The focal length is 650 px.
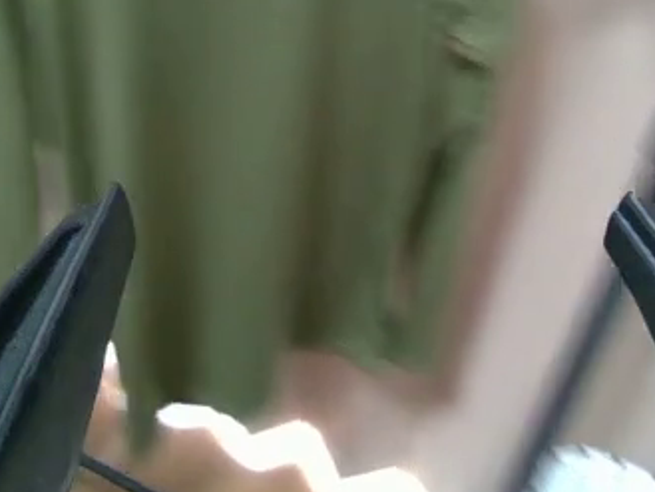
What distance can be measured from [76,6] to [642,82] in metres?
0.546

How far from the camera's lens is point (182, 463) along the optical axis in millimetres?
993

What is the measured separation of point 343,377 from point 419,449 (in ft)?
0.577

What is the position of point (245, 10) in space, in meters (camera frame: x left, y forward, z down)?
(0.062, 0.496, -0.180)

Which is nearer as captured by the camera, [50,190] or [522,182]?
[50,190]

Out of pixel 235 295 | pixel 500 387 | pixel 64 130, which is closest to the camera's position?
pixel 64 130

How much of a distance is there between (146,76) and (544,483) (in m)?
0.543

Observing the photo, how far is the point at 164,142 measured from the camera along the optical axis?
1.664 ft

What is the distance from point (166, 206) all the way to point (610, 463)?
0.486 metres

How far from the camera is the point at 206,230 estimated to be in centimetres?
58.0

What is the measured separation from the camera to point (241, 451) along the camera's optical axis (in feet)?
3.362

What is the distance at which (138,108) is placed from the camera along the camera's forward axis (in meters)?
0.476

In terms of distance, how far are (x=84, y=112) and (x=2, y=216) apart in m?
0.095

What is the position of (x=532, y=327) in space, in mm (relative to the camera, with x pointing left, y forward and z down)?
(-270, 851, 108)

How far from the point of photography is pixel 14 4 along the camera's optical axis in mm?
411

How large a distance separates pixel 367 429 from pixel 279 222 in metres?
0.537

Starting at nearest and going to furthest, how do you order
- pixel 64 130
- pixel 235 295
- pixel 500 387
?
pixel 64 130 < pixel 235 295 < pixel 500 387

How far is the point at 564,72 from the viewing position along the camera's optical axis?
679mm

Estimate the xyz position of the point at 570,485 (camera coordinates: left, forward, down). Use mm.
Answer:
(-248, 657, 244)

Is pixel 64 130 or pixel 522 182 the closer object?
pixel 64 130

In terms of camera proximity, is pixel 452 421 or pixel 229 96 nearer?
pixel 229 96

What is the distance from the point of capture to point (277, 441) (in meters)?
1.047

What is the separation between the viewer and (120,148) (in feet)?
1.574
